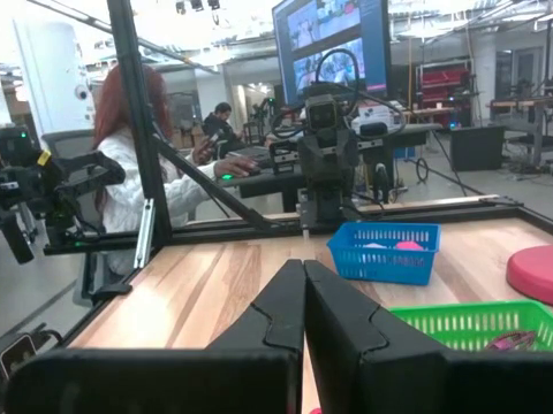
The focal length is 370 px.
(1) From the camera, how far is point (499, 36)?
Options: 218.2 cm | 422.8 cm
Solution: 422.8 cm
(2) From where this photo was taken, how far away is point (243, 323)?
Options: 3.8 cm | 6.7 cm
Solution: 6.7 cm
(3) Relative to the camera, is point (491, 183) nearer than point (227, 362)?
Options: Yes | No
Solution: No
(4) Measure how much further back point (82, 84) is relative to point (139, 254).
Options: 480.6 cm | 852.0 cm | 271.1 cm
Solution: 271.1 cm
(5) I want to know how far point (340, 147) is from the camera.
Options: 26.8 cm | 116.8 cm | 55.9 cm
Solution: 55.9 cm
